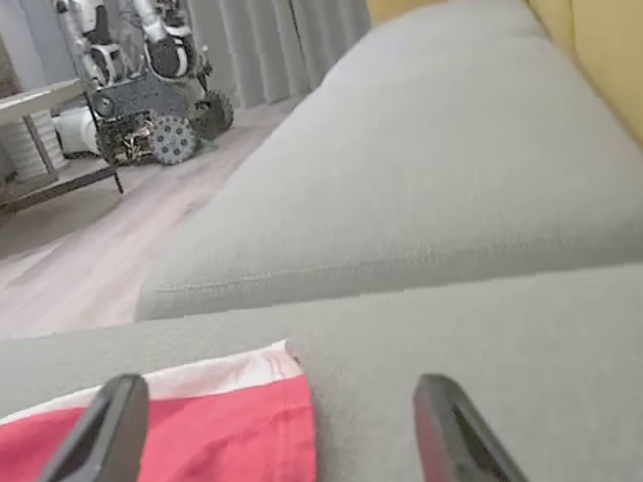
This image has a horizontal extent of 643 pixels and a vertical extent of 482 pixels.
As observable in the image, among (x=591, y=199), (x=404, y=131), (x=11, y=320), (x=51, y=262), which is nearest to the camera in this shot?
(x=591, y=199)

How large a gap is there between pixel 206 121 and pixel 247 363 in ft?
9.750

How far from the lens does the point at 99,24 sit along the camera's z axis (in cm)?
364.4

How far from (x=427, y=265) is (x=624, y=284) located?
0.230 metres

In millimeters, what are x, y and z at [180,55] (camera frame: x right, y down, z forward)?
(-615, -795, 3046)

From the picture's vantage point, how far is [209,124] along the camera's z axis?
3.254 m

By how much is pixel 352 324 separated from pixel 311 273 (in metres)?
0.221

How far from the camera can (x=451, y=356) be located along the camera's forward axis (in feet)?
1.226

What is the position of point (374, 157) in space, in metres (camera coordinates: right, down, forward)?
(0.061, -0.097, 0.838)

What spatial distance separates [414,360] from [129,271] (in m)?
1.536

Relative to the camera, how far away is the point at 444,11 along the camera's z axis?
2.425 metres

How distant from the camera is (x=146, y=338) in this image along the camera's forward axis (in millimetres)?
500

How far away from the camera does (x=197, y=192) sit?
2448mm

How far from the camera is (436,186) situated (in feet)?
2.335

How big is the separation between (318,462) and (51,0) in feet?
13.677

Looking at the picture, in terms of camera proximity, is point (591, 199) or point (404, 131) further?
point (404, 131)

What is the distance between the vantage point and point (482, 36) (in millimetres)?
1660

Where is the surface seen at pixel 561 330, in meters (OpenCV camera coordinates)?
(0.130, 0.049, 0.377)

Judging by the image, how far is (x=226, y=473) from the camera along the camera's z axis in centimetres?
27.0

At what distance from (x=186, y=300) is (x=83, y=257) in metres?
1.465

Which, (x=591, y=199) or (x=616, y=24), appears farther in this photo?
(x=616, y=24)

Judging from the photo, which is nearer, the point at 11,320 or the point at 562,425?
the point at 562,425

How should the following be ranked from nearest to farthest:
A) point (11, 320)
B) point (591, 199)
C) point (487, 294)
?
point (487, 294) < point (591, 199) < point (11, 320)
